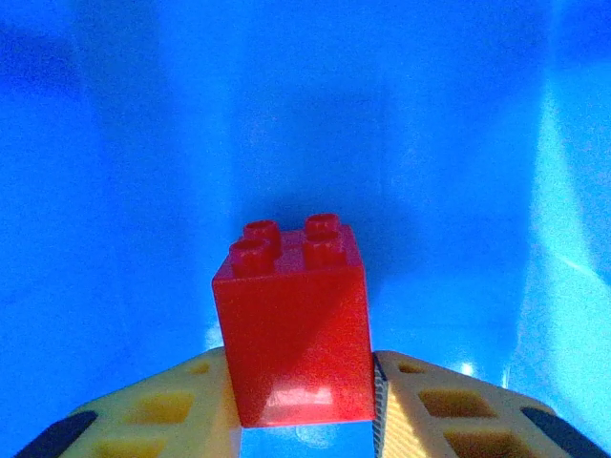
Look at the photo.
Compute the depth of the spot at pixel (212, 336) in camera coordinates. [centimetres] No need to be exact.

13

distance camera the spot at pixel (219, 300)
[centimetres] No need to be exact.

8

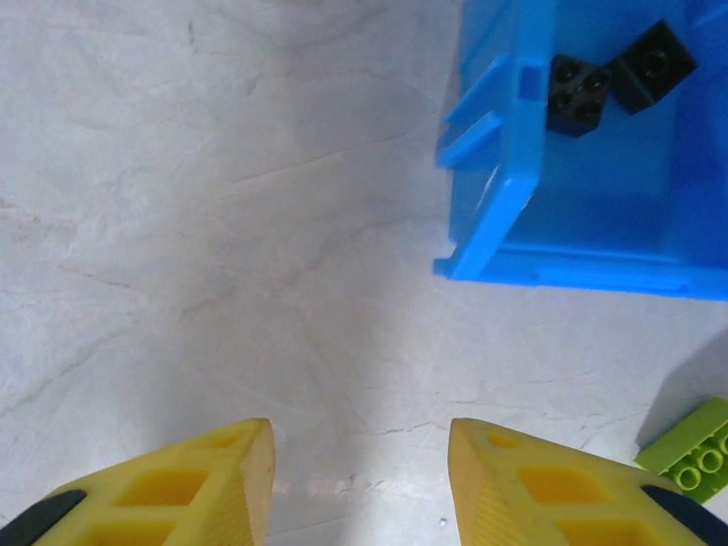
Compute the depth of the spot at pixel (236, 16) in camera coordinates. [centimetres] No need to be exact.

24

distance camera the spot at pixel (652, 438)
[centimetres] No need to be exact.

27

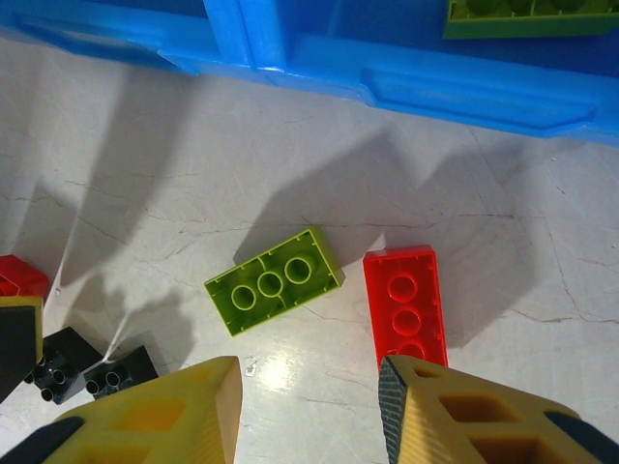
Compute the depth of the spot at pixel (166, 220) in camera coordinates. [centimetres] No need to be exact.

22

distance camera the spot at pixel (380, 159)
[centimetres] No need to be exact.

19

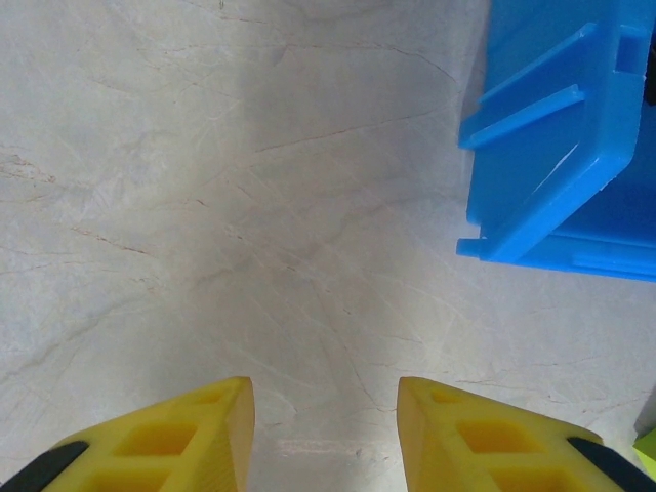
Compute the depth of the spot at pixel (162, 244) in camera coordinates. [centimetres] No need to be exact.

21

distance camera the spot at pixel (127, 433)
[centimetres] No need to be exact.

7

